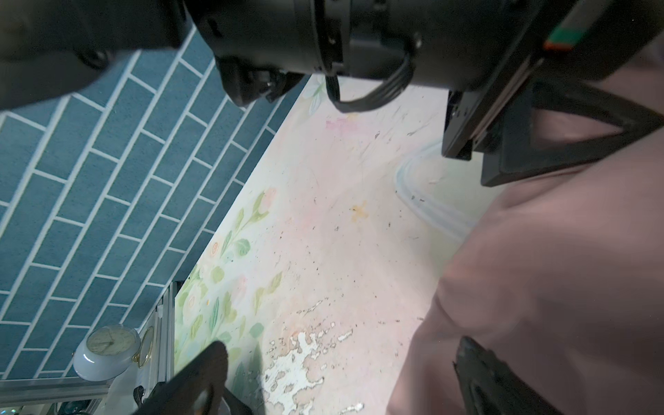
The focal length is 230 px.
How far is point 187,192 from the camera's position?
1.508 ft

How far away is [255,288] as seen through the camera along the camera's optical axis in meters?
0.303

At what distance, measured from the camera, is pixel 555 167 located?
0.355ft

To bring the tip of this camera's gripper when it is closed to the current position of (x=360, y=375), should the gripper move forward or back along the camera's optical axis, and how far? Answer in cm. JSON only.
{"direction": "forward", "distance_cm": 8.1}

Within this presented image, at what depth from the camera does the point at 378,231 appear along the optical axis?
212mm

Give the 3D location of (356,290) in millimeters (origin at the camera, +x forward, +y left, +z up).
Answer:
(205, -17, -62)

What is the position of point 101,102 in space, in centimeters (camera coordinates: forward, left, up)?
(34.7, 35.1, 15.6)

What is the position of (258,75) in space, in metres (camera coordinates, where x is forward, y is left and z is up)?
(0.097, 0.032, 0.054)

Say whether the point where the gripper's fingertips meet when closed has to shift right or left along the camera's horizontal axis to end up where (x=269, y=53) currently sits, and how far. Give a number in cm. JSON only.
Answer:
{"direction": "left", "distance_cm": 2.3}

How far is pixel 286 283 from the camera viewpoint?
0.879 feet

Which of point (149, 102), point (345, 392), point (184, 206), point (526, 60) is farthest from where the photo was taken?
point (184, 206)

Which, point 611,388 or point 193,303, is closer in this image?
point 611,388

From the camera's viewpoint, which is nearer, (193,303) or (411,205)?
(411,205)

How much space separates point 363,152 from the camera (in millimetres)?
264

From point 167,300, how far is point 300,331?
1.403 ft

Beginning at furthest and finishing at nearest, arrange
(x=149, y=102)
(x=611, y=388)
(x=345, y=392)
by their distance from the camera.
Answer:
(x=149, y=102), (x=345, y=392), (x=611, y=388)

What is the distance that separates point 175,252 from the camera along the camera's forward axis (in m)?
0.502

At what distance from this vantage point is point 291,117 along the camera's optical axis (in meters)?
0.424

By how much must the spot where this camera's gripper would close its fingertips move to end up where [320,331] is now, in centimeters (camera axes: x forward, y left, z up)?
(12.0, 1.5, -5.0)

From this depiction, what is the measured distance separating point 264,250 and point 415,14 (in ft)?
0.980

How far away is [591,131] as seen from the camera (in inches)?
4.10

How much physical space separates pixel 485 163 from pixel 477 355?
0.314ft

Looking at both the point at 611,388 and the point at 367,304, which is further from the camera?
the point at 367,304

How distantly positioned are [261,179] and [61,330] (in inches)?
19.25

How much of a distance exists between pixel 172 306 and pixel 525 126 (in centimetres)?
59.5

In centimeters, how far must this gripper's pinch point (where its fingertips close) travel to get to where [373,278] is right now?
10.9

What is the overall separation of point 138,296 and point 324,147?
1.697 ft
